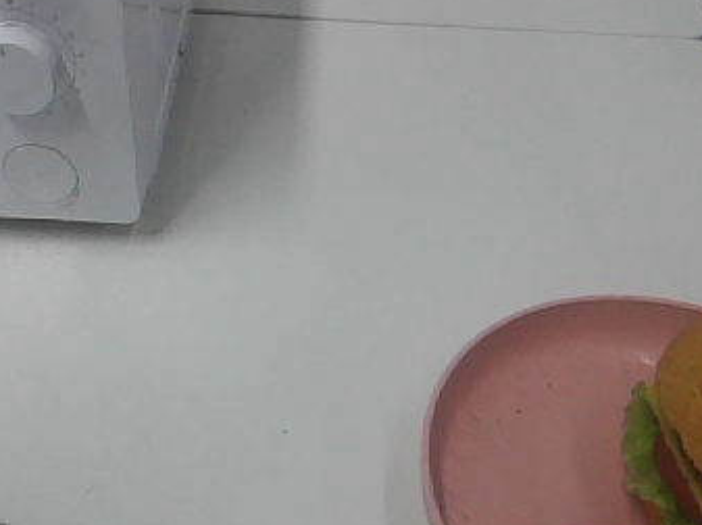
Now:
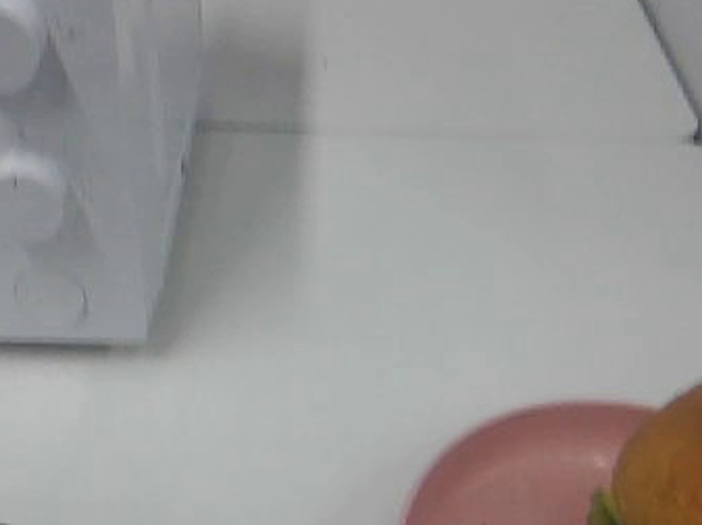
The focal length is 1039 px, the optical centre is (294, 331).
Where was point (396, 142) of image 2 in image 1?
[401, 31]
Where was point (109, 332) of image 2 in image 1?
[100, 215]
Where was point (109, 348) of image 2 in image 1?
[100, 233]
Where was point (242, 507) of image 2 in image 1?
[231, 393]
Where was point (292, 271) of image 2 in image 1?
[289, 160]
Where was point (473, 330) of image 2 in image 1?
[472, 224]
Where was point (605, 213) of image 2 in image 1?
[612, 109]
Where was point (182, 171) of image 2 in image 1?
[178, 53]
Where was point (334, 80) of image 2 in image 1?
out of view
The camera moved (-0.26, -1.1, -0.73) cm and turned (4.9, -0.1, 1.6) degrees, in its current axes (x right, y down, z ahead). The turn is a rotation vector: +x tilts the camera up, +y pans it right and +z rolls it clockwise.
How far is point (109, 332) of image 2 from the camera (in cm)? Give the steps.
Same point in image 1: (100, 215)
Lens distortion: small
Without the rotation = (100, 215) rotated by (-4.9, 0.1, -1.6) degrees = (101, 310)
Disparity in y = 310 − 332 = -22 px
Pixels from centre = 310 − 331 = -21 px
Depth = (focal length × move down − pixels from centre × move ahead) ÷ disparity = (1039 × (-1.1) − (-21) × (-0.73)) ÷ (-22) = (-1142.9 − 15.33) ÷ (-22) = -1158.23 ÷ (-22) = 52.6 cm
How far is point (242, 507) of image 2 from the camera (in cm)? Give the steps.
Same point in image 1: (231, 393)
Lens distortion: small
Without the rotation = (231, 393) rotated by (-4.9, 0.1, -1.6) degrees = (235, 485)
Disparity in y = 485 − 507 = -22 px
Pixels from centre = 485 − 331 = 154 px
Depth = (focal length × move down − pixels from centre × move ahead) ÷ disparity = (1039 × (-1.1) − 154 × (-0.73)) ÷ (-22) = (-1142.9 − (-112.42)) ÷ (-22) = -1030.48 ÷ (-22) = 46.8 cm
